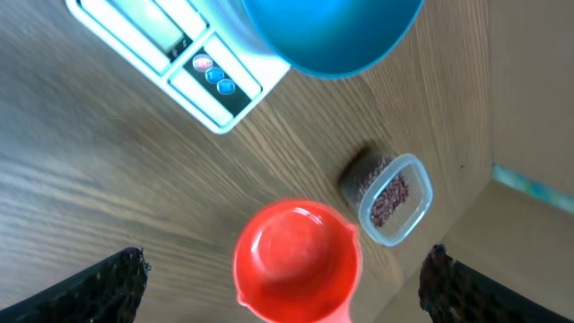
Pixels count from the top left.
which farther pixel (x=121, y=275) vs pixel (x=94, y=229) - Pixel (x=94, y=229).
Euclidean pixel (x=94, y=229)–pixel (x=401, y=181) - 40.9 cm.
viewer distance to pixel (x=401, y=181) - 46.2 cm.
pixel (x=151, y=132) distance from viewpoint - 25.7 cm.
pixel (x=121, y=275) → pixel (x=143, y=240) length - 24.3 cm.
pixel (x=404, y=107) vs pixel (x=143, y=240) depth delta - 15.2 cm.
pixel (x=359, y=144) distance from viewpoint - 42.7 cm.
